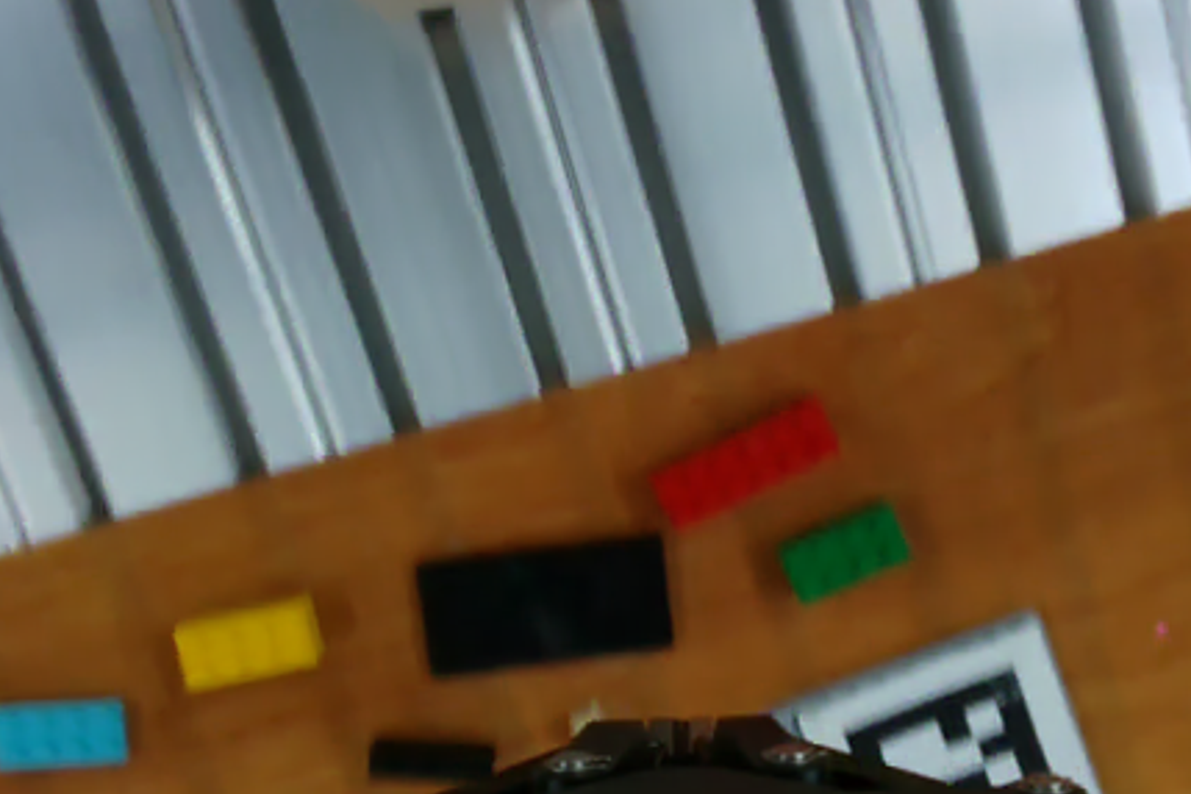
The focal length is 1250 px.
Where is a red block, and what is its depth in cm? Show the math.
Position in the image: (787, 442)
Edges: (661, 506), (828, 424)
Size in the image = sqrt((828 - 661)^2 + (506 - 424)^2) = 186 px
Real size ≈ 4.8 cm
Depth = focal length * real size / size in the image = 1250 * 4.8 / 186 = 32.3 cm
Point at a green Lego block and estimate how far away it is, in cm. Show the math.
Position in the image: (856, 548)
Edges: (788, 578), (900, 529)
Size in the image = sqrt((900 - 788)^2 + (578 - 529)^2) = 122 px
Real size ≈ 3.2 cm
Depth = focal length * real size / size in the image = 1250 * 3.2 / 122 = 32.8 cm
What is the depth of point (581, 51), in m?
0.311
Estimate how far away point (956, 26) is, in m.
0.319
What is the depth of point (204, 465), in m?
0.319
